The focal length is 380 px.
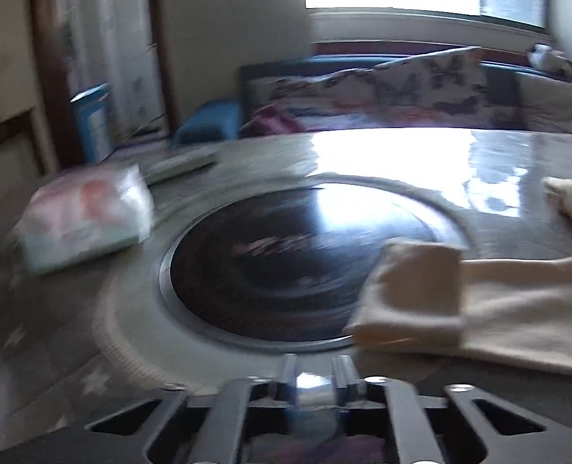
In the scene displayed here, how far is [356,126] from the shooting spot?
1612 millimetres

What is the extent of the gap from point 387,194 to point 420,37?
252.6 cm

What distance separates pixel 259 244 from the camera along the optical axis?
31.7 centimetres

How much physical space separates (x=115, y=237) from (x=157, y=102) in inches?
160.70

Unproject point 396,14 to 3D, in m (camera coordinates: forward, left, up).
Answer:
(2.267, -0.732, 1.559)

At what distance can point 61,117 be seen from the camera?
2034mm

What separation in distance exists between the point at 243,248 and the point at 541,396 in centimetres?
24.5

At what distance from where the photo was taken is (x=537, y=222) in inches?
11.94

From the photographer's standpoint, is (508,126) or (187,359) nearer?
(187,359)

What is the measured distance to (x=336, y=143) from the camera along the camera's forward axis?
543mm

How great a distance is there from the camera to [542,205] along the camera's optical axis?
331 millimetres

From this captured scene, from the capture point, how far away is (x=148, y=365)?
0.679 ft

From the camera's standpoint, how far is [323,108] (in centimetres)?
172.4

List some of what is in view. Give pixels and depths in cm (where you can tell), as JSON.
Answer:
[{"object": "dark round inset", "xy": [299, 261], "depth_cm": 29.0}, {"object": "cream garment", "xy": [542, 291]}]

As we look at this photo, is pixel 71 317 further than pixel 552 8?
No

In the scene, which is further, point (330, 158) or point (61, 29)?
point (61, 29)

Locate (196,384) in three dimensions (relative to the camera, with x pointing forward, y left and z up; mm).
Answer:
(192, 51, -82)

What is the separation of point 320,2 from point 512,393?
2.81 metres
